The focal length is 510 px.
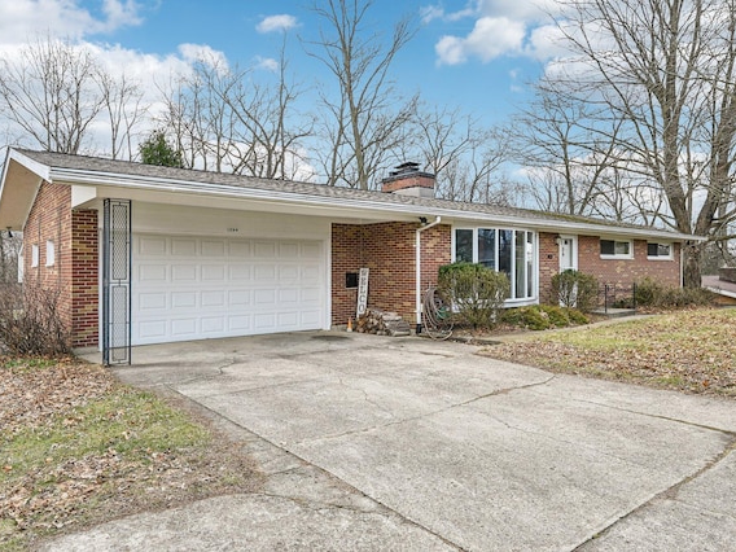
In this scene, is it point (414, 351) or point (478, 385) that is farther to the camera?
point (414, 351)

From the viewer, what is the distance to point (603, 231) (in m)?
14.6

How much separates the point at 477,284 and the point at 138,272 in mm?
6500

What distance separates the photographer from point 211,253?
975 centimetres

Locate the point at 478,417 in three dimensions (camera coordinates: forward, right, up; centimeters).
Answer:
(484, 105, -134)

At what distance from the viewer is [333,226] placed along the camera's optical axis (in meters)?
11.4

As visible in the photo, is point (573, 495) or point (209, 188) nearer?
point (573, 495)

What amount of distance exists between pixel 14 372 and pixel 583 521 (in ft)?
22.7

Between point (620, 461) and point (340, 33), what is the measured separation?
74.4 ft

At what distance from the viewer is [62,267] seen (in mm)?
8590

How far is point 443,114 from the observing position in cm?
2524

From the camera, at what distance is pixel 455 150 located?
2660cm

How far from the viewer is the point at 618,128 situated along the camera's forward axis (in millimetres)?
16016

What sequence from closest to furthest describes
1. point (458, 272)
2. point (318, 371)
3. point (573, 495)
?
point (573, 495), point (318, 371), point (458, 272)

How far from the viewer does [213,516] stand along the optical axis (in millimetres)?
2844

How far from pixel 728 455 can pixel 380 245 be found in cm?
823

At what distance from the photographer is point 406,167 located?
49.7 ft

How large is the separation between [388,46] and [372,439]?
2195 centimetres

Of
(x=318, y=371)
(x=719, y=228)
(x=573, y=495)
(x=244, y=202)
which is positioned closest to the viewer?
(x=573, y=495)

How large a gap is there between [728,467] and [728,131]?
255 inches

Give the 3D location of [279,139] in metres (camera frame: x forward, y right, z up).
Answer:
(23.02, -4.03, 6.19)

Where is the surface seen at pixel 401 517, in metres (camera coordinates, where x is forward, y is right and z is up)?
(2.88, 0.19, -1.36)
